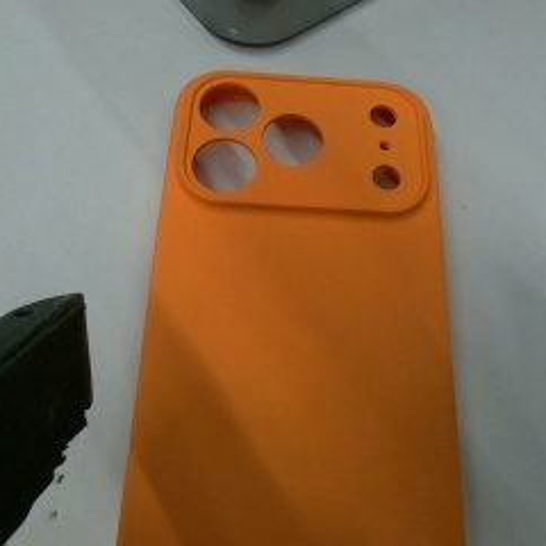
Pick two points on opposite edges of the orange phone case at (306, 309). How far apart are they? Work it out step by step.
Physical span ≈ 7.3 cm
Edges: (149, 309), (447, 309)
Span in pixels = 447 − 149 = 298 px
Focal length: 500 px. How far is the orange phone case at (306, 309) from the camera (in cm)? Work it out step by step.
Distance from the camera = focal length × physical span ÷ span in pixels = 500 × 7.3 ÷ 298 = 12.2 cm
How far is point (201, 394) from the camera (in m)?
0.114
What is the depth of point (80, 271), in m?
0.133
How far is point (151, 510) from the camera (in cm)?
10.6
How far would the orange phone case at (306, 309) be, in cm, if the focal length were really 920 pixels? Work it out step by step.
Distance from the camera = focal length × physical span ÷ span in pixels = 920 × 7.3 ÷ 298 = 22.5 cm
